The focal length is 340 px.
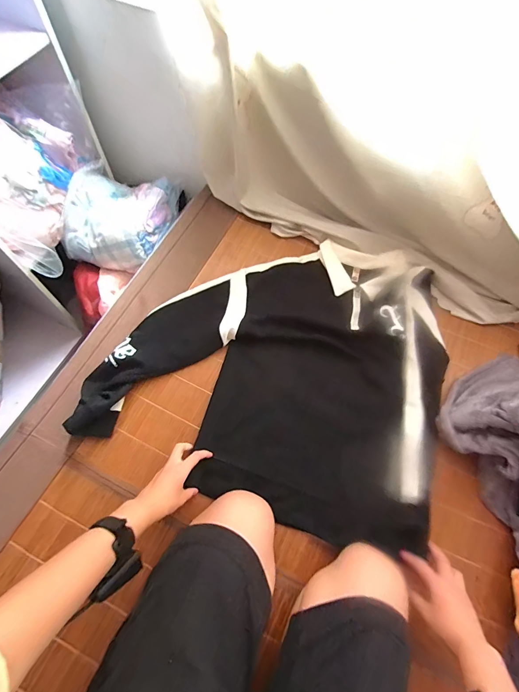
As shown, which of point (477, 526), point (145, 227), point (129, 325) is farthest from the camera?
point (145, 227)

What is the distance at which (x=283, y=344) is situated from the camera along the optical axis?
0.70 meters

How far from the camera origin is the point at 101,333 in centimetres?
76.1

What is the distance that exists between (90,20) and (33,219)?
18.98 inches

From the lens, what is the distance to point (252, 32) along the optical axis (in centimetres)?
69.3

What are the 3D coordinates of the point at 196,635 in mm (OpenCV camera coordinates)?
(-81, 370, 450)

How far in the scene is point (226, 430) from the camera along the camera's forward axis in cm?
67.2

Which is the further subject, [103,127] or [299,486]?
[103,127]

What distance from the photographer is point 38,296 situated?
107.4 centimetres

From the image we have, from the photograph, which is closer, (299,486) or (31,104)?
(299,486)

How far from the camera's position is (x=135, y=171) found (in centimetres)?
115.3

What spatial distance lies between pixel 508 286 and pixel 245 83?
0.75 metres

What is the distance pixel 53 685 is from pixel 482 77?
4.501 feet

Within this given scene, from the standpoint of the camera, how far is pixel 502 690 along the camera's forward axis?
384 millimetres

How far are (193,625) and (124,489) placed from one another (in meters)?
0.26

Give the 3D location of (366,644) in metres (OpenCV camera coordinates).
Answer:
(0.137, 0.377, 0.442)

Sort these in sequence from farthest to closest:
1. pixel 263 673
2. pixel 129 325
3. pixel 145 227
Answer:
pixel 145 227
pixel 129 325
pixel 263 673

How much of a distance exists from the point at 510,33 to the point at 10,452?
1.32 metres

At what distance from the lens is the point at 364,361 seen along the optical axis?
0.66 meters

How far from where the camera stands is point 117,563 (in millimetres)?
467

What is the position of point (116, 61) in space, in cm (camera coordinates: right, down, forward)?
(-38.0, -75.7, 89.1)

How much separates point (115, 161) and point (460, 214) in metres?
1.01

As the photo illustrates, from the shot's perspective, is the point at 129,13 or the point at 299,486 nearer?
the point at 299,486
